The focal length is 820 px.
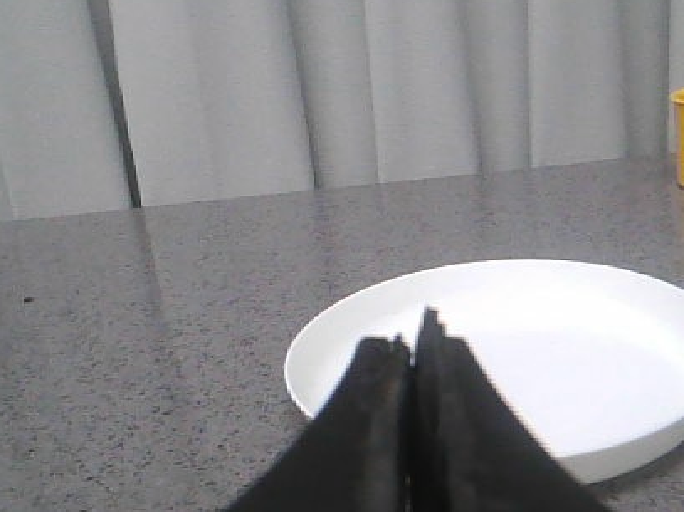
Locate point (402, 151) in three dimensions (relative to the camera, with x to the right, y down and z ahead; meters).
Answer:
(0.052, -0.090, 0.710)

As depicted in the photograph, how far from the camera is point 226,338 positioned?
44.3 cm

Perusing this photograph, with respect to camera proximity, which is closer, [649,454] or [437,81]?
[649,454]

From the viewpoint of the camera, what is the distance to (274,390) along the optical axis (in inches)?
14.96

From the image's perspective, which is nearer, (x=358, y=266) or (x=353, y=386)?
(x=353, y=386)

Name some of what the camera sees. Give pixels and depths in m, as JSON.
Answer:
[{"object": "plate", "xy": [584, 346], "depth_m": 0.377}]

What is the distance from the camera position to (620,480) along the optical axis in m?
0.281

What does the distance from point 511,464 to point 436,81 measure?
2.070 feet

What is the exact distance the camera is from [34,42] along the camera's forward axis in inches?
27.10

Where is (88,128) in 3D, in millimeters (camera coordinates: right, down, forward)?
(-212, -108, 714)

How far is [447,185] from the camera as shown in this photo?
68.7 cm

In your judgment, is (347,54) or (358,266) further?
(347,54)

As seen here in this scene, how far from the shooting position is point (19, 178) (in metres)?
0.728

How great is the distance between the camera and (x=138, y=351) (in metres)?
0.442

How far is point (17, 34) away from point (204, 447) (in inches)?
18.75

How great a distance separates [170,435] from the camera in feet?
1.166

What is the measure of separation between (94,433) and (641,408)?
0.741 feet

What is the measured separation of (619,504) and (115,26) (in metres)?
0.565
